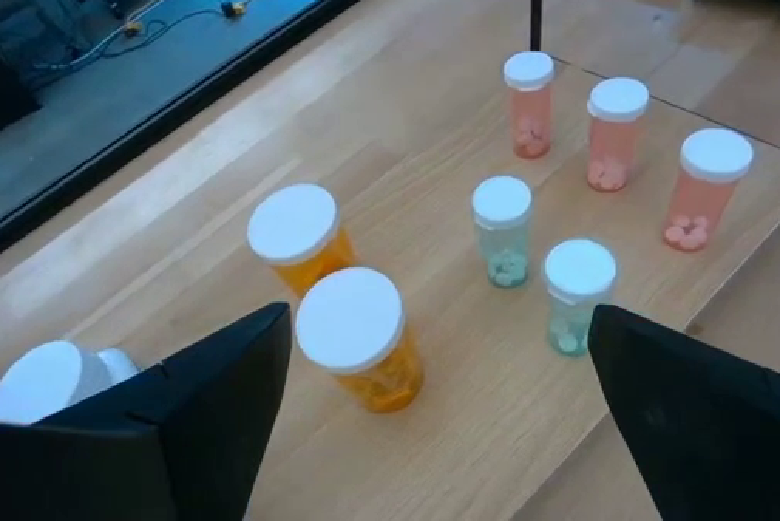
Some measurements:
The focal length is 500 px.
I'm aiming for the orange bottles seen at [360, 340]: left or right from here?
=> I'm going with left.
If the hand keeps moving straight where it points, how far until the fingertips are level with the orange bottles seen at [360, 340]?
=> 7.2 cm.
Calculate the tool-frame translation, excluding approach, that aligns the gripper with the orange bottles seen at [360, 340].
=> Shift 2.3 cm to the left and 4.4 cm down.
